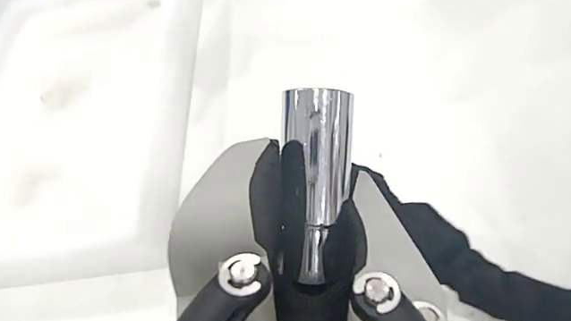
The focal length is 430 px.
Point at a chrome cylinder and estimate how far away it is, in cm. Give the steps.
Location: (318, 156)
Endpoints: (317, 88), (317, 282)
Size in pixels = 282 - 88 = 194 px
Real size ≈ 4.9 cm
Depth = focal length × real size / size in pixels = 430 × 4.9 / 194 = 10.9 cm
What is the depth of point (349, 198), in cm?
11.1
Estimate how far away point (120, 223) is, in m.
0.264
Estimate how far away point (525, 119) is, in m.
0.295
